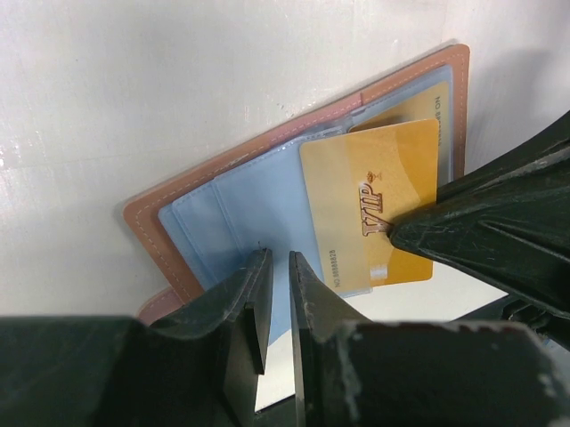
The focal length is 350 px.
**Question:** Robot, is the tan credit card located at (367, 177) under 3.1 in from your finger tips? Yes or no?
**Answer:** Yes.

